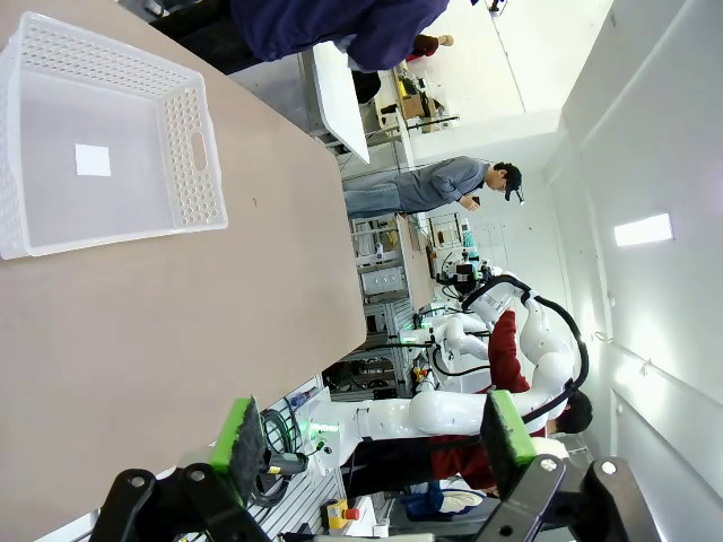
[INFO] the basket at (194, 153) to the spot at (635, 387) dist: 3.83 m.
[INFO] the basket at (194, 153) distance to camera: 0.51 m.
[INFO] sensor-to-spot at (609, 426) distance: 3.56 m.
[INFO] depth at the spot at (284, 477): 0.83 m.
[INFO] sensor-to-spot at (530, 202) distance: 4.60 m.
